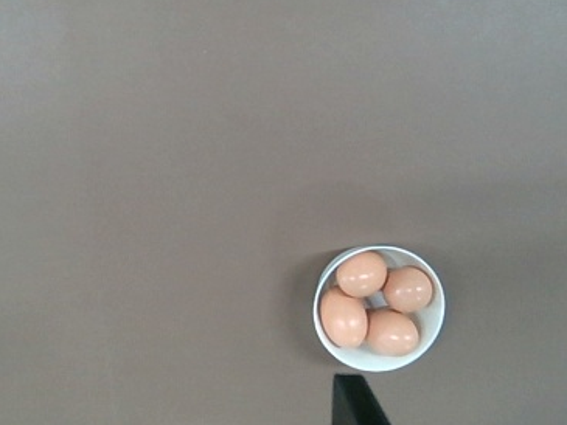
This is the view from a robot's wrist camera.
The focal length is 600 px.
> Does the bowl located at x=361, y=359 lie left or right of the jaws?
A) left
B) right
B) right
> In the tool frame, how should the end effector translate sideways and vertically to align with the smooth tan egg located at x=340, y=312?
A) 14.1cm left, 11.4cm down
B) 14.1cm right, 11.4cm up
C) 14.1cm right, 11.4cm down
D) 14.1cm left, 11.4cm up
C) 14.1cm right, 11.4cm down
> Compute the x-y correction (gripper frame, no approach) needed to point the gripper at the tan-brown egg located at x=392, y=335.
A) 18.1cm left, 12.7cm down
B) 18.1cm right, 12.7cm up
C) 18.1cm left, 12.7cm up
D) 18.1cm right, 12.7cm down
D) 18.1cm right, 12.7cm down
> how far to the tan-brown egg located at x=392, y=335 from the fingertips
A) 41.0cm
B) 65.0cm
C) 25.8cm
A) 41.0cm
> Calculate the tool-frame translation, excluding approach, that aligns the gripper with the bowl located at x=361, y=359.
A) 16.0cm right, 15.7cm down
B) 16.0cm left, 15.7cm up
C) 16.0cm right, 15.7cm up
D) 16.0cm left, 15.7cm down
A) 16.0cm right, 15.7cm down
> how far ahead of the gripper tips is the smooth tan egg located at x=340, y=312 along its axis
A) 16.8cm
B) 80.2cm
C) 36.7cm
C) 36.7cm
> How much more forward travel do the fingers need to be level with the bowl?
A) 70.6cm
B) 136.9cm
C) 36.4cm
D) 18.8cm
C) 36.4cm
